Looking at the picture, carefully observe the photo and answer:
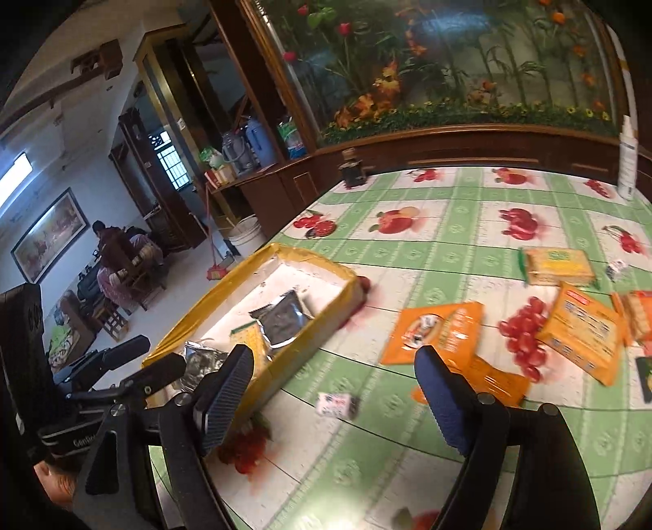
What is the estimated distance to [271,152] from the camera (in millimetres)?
1480

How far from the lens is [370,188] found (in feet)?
1.784

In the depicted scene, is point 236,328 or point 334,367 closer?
point 334,367

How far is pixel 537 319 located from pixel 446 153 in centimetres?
108.9

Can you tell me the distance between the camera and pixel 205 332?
34.7 cm

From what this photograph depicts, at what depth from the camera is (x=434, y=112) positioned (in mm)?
939

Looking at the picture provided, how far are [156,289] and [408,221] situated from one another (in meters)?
3.429

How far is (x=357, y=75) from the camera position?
0.958 m

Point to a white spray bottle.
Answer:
(628, 163)

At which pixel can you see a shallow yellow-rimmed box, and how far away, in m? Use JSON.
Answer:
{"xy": [310, 257], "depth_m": 0.337}

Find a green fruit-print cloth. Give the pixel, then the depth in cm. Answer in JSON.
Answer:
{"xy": [448, 228], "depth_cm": 33.3}

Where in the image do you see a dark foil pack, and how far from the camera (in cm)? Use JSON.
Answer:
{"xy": [281, 320], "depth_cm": 27.3}

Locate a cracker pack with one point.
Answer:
(556,265)

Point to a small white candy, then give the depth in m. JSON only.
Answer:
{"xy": [336, 406], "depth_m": 0.188}

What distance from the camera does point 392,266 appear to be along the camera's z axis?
31.7 cm

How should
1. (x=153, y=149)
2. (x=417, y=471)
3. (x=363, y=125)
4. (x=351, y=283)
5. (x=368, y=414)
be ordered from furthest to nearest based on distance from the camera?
(x=153, y=149), (x=363, y=125), (x=351, y=283), (x=368, y=414), (x=417, y=471)

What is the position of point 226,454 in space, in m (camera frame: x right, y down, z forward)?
(-0.106, 0.173, 0.189)

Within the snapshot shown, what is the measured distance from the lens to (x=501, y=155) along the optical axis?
2.773 feet

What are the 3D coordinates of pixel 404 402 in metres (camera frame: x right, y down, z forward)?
(0.059, 0.100, 0.184)

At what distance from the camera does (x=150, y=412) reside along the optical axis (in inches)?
2.61

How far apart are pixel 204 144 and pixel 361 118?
138.8 centimetres

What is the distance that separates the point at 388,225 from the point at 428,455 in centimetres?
33.7

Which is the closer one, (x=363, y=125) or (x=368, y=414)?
(x=368, y=414)
